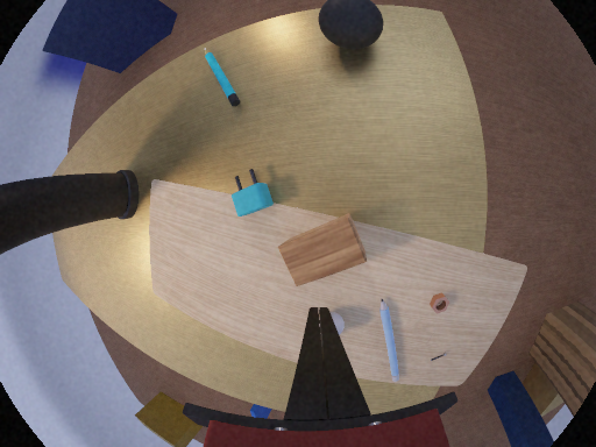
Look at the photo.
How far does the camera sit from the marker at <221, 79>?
About 205 millimeters.
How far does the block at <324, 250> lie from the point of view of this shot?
About 174 millimeters.
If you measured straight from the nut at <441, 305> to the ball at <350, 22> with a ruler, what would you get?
About 299 millimeters.
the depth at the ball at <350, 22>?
About 121 millimeters.
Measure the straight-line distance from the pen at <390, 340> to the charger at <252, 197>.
About 219 millimeters.
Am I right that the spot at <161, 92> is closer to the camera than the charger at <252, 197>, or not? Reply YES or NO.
NO.
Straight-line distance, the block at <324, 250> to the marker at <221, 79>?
About 234 millimeters.
